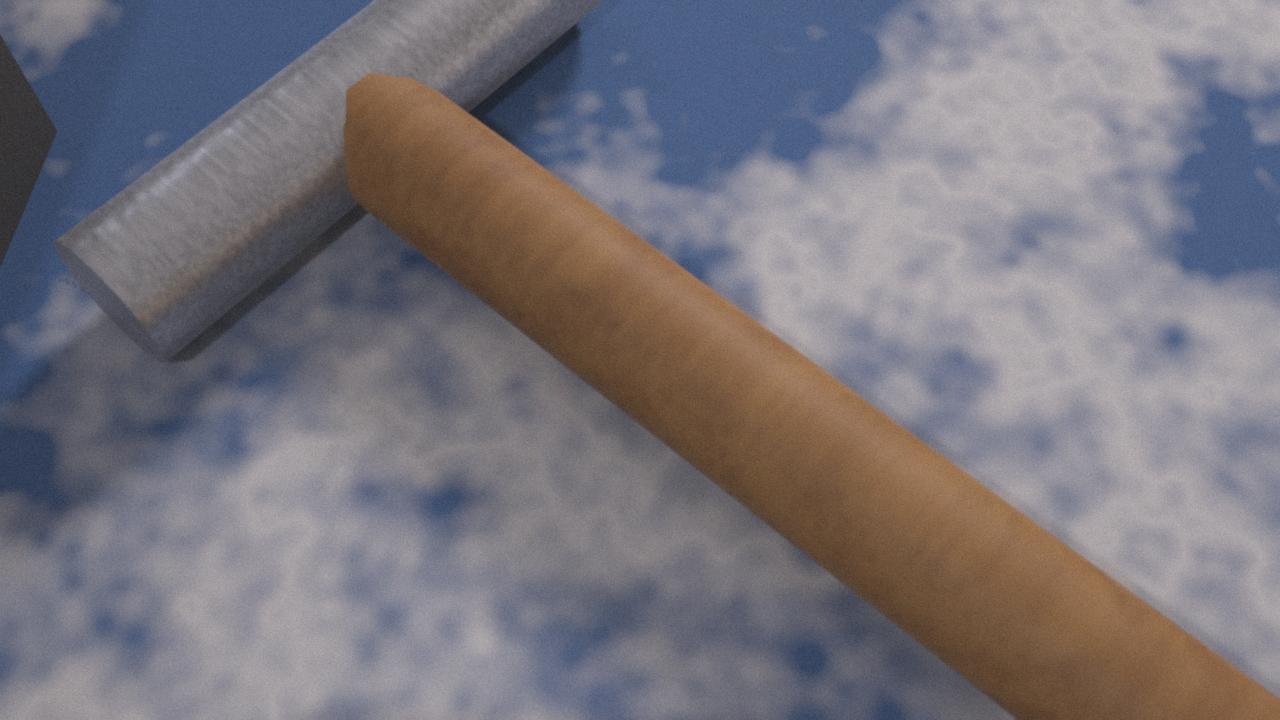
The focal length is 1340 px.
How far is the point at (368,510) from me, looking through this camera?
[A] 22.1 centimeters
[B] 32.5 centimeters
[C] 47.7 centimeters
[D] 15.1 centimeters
[A]
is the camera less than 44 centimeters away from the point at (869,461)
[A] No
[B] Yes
[B]
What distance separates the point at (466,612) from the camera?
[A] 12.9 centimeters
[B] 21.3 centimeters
[B]
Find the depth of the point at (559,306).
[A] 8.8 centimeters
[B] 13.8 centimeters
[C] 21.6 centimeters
[C]
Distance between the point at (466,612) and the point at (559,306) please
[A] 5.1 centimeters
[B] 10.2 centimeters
[A]
